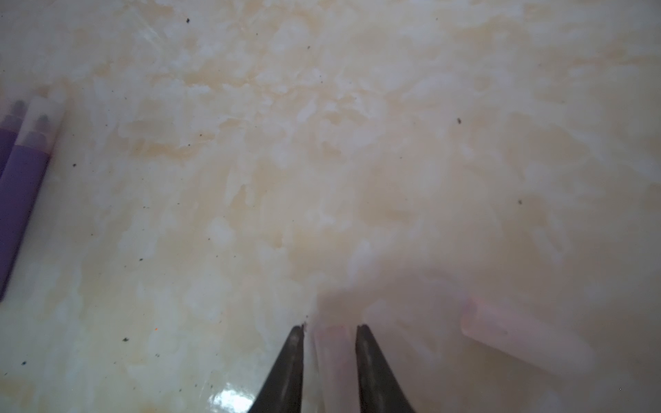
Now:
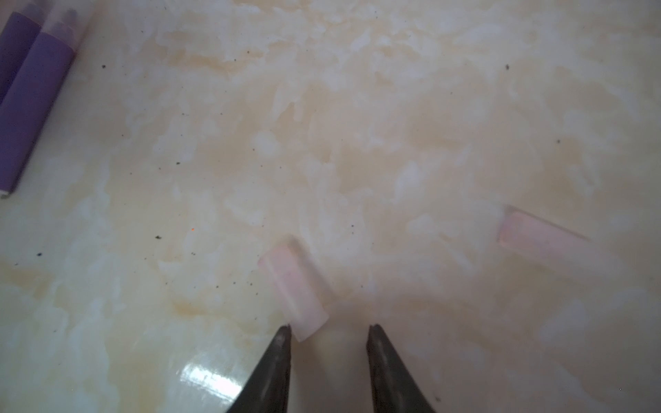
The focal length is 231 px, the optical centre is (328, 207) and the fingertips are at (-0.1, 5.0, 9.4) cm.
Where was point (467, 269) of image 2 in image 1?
[427, 361]
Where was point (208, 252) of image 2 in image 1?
[171, 353]
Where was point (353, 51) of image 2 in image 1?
[300, 122]
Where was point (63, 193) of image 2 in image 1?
[43, 298]
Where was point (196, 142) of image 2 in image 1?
[156, 235]
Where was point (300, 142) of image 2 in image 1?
[252, 227]
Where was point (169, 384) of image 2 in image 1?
out of view
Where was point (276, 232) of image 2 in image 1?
[232, 328]
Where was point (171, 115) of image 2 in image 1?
[133, 209]
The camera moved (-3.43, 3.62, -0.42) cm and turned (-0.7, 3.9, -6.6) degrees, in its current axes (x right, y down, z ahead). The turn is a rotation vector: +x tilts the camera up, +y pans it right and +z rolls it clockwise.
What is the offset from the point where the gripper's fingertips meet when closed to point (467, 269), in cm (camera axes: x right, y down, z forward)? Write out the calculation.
In image 1: (427, 361)
Lens distortion: small
Corrected for the turn = (427, 361) rotated by (0.7, -3.9, 6.6) degrees = (391, 363)
Shift in y = 363 - 269 = 94 px
Pixels from centre = 363 - 207 = 156 px
Depth = (focal length × move down - pixels from centre × move ahead) / shift = (231 × 3.62 - 156 × (-0.42)) / 94 = (836.22 - (-65.52)) / 94 = 901.74 / 94 = 9.6 cm
Right of the camera ≈ 5.7 cm
Down from the camera ≈ 2.4 cm
Offset = (right, down, depth) - fingertips = (5.7, 2.4, 9.6) - (-0.1, 5.0, 9.4) = (5.8, -2.6, 0.2) cm
If I closed now, would that point be between the fingertips? no
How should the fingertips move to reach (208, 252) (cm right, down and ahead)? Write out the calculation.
In image 1: (171, 353)
Lens distortion: small
Corrected for the turn = (171, 353) rotated by (0.7, -3.9, 6.6) degrees = (131, 336)
Shift in y = 336 - 252 = 84 px
Pixels from centre = 336 - 207 = 129 px
Depth = (focal length × move down - pixels from centre × move ahead) / shift = (231 × 3.62 - 129 × (-0.42)) / 84 = (836.22 - (-54.18)) / 84 = 890.4 / 84 = 10.6 cm
Right of the camera ≈ -5.5 cm
Down from the camera ≈ 1.9 cm
Offset = (right, down, depth) - fingertips = (-5.5, 1.9, 10.6) - (-0.1, 5.0, 9.4) = (-5.4, -3.1, 1.2) cm
If I closed now, would that point be between the fingertips? no
